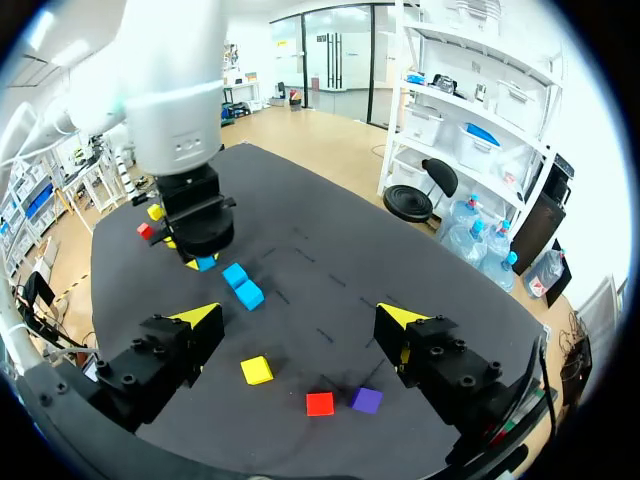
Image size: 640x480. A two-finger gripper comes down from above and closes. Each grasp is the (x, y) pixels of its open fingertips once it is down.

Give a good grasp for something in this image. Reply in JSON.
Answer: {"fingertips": [[241, 377], [278, 366]]}

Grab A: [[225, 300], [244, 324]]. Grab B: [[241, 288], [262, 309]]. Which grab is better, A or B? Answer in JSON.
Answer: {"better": "B", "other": "misses"}

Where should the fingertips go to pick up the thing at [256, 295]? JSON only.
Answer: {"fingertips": [[242, 314], [257, 282]]}

